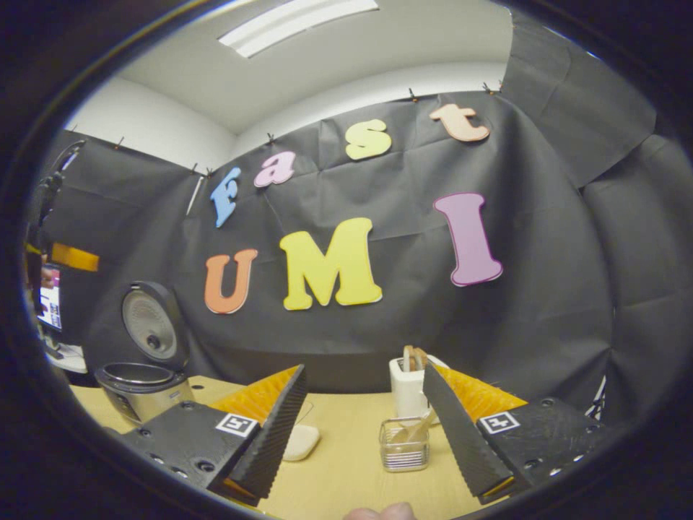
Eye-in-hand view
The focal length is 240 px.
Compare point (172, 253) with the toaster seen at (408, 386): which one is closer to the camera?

the toaster seen at (408, 386)

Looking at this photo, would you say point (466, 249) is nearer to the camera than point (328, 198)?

yep

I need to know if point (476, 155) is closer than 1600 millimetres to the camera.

yep

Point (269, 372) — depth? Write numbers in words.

seven hundred seventy-two millimetres

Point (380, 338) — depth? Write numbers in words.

six hundred sixty-seven millimetres

